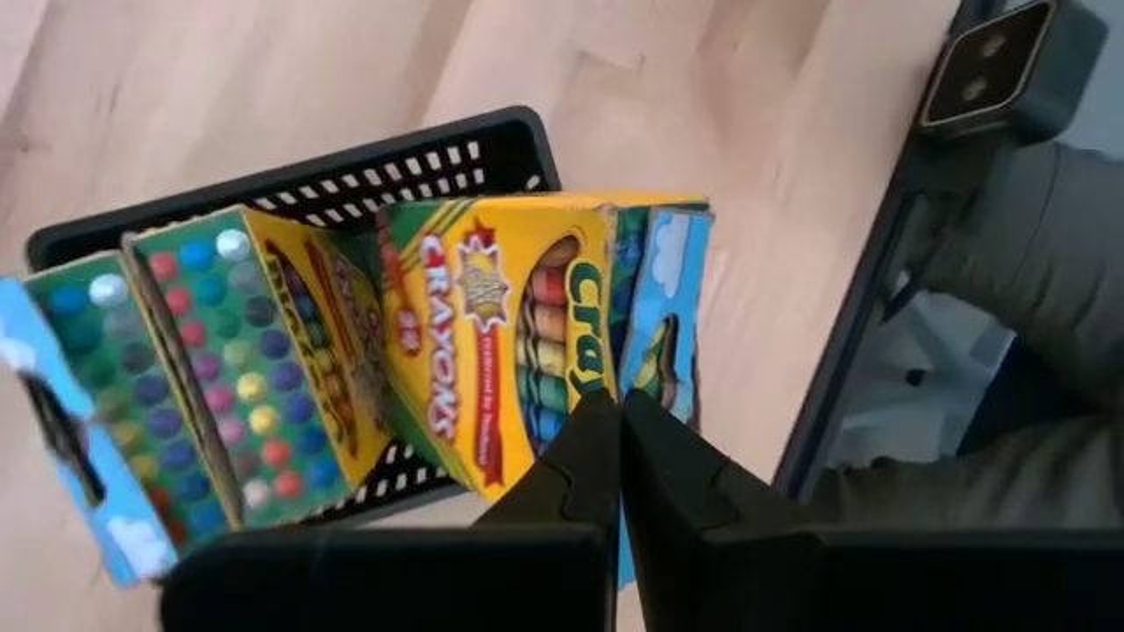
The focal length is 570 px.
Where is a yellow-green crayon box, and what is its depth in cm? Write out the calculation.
Position in the image: (271, 299)
Endpoints: (230, 208), (345, 493)
Span in pixels = sqrt((345 - 230)^2 + (493 - 208)^2) = 307 px
Physical span: about 7.1 cm
Distance = focal length * physical span / span in pixels = 570 * 7.1 / 307 = 13.2 cm
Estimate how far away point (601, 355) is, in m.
0.109
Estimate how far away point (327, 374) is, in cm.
14.5
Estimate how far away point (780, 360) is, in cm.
25.4
